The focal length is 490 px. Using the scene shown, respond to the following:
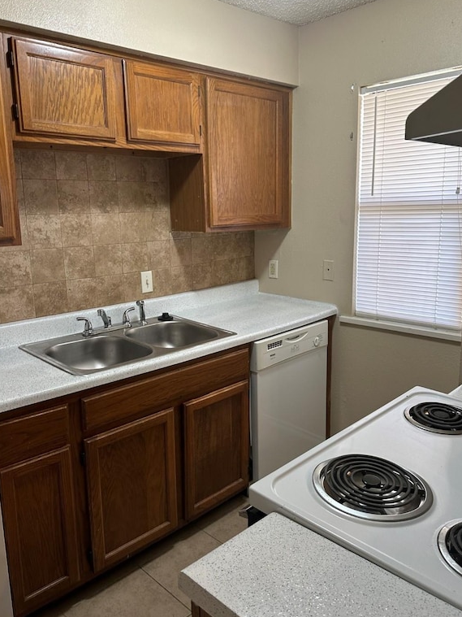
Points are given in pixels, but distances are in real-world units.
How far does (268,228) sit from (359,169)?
616 millimetres

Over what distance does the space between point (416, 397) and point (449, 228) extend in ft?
3.71

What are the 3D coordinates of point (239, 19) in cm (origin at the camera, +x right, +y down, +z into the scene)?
(4, -148, 248)

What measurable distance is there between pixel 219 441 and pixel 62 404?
2.86ft

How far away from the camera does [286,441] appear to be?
268 centimetres

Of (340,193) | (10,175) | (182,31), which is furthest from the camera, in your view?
(340,193)

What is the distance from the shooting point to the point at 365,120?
2.56m

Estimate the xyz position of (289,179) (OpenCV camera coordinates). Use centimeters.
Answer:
(36, -79, 296)

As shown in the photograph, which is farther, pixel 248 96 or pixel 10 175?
pixel 248 96

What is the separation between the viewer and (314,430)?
2862 millimetres

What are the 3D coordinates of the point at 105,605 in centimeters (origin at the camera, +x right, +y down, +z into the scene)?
(-50, 119, 196)

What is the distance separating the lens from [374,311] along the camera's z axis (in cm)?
270

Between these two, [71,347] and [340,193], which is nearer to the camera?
[71,347]

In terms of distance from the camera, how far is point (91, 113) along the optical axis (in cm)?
205

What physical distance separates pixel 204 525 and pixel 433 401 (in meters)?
1.44

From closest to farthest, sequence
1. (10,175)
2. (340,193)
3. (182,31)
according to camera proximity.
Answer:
(10,175) → (182,31) → (340,193)

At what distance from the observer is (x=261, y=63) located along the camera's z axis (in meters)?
2.62

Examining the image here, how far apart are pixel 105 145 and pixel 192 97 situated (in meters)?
0.56

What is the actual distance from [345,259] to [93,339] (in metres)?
1.45

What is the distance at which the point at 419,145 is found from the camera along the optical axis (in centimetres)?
237

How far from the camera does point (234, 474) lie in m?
2.48

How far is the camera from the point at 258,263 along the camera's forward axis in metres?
3.28

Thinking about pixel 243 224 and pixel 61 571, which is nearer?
pixel 61 571
